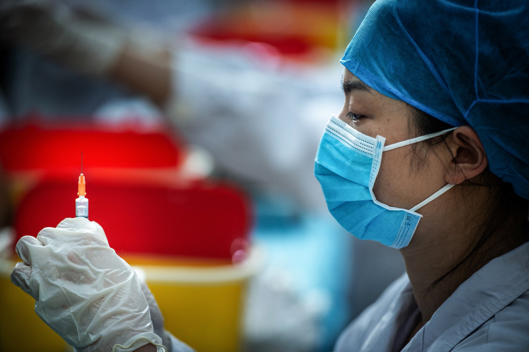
Check whether the distance from the camera to the blue surgical mask exceeds 27 centimeters. (Y/N)
Answer: Y
distance from camera to the syringe, in cm?
Answer: 60.3 centimeters
Pick the nearer of pixel x=442, y=86 and the red container lid seen at x=146, y=216.
Answer: pixel x=442, y=86
What depth would a depth sensor at the camera report for pixel x=348, y=121, in cm?
Answer: 66.9 centimeters
In three-dimensional space, how far apart are the blue surgical mask seen at x=357, y=181 and the red container lid seen at x=146, y=216, in cm?
Answer: 32.4 centimeters
quick q: pixel x=526, y=220 under 120 centimeters from the cam? (Y/N)
Answer: Y
Give me the range from the camera to pixel x=502, y=158. (Unit: cm)
Answer: 61.0 centimeters
